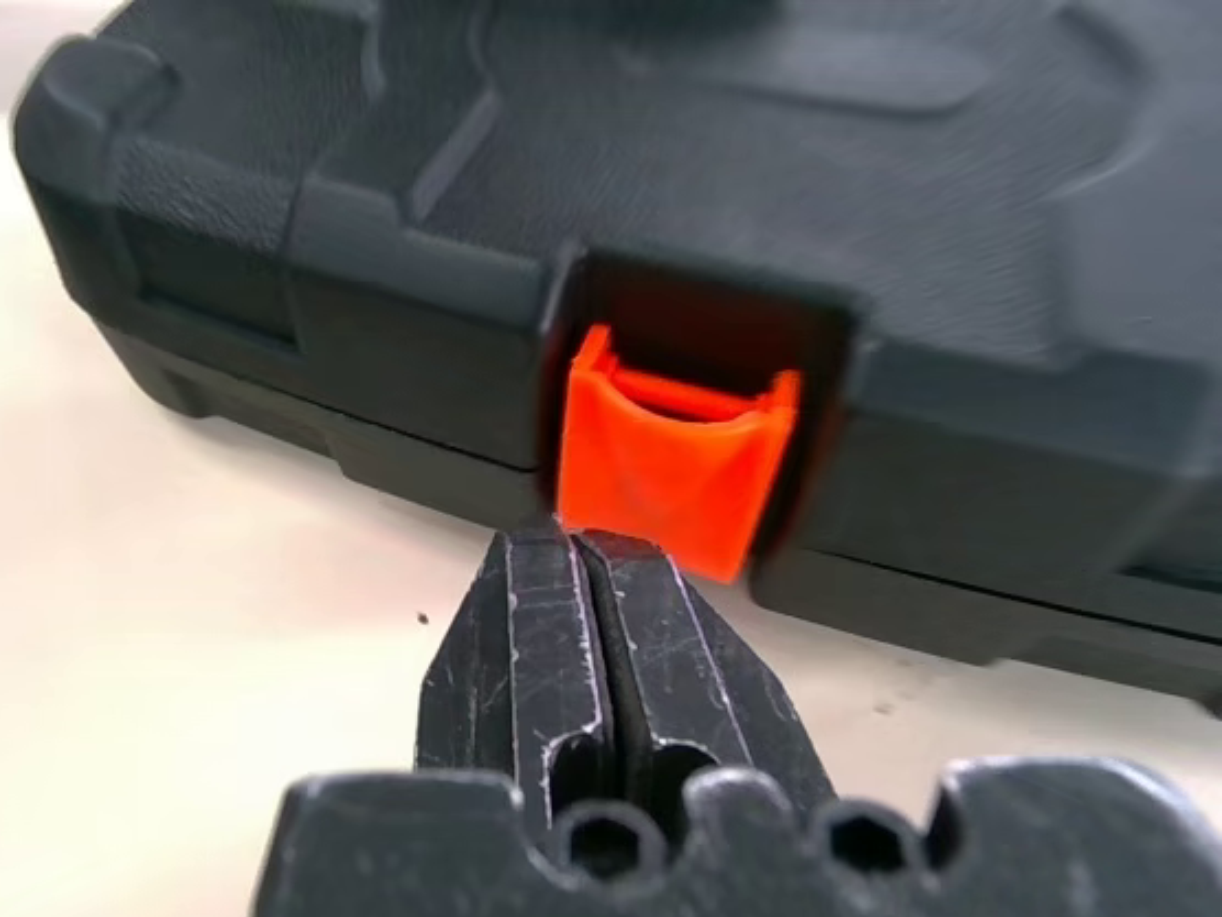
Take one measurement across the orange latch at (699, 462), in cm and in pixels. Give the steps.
Physical size ≈ 2.8 cm
Edge pixels: (563, 428), (775, 481)
Size in pixels = √((775 - 563)² + (481 - 428)²) = 219 px
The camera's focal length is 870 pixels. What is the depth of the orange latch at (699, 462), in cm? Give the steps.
Depth = focal length × physical size / size in pixels = 870 × 2.8 / 219 = 11.1 cm
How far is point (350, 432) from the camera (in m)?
0.144
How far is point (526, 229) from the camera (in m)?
0.109
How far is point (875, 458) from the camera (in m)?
0.104
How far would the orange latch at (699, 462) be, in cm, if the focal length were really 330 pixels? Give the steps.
Depth = focal length × physical size / size in pixels = 330 × 2.8 / 219 = 4.2 cm
